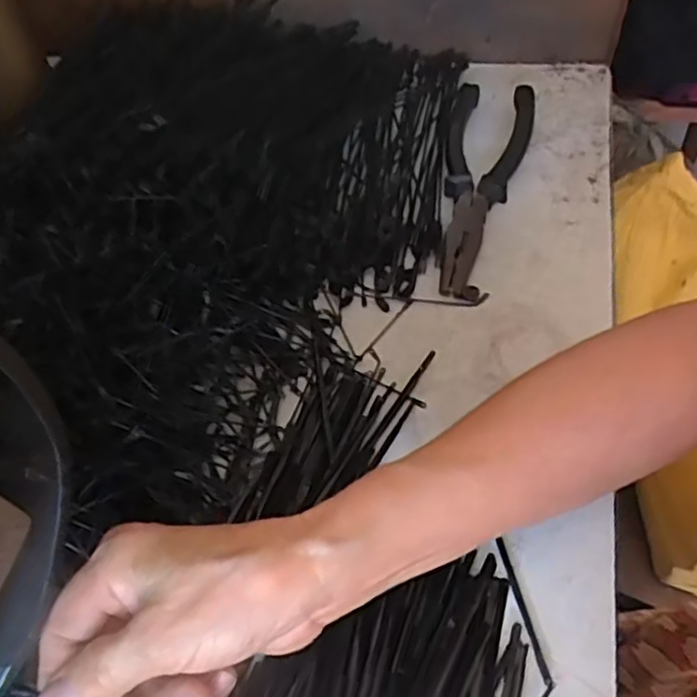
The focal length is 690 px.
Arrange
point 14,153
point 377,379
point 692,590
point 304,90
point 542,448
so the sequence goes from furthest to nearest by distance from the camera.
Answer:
point 692,590 > point 304,90 > point 14,153 > point 377,379 > point 542,448

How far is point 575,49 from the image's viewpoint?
0.517m

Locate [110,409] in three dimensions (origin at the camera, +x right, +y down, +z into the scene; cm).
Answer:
(-12.2, 3.1, 35.2)

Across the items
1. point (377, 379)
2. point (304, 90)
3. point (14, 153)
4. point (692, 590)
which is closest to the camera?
point (377, 379)

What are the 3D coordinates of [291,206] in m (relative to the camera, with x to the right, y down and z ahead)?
(-0.035, -0.086, 0.418)

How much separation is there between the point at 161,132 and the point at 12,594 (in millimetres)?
288

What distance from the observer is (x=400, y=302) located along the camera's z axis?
41.7cm

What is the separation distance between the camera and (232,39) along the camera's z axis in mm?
519

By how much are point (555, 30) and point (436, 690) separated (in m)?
0.451

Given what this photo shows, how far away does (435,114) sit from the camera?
1.682 ft

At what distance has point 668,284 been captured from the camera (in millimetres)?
671

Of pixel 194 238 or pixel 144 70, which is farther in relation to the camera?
pixel 144 70

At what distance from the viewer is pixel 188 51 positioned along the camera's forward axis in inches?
19.89

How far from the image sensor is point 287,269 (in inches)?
16.14

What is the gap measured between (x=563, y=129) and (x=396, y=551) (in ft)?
1.154

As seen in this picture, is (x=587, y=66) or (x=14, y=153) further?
(x=587, y=66)

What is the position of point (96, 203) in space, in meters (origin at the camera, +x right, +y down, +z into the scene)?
(-0.151, -0.087, 0.413)

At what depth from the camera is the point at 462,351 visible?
15.55 inches

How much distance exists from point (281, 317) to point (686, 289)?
450 millimetres

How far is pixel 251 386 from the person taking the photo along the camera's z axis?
1.287ft

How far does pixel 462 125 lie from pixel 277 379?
225 mm

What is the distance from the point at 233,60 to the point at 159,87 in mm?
59
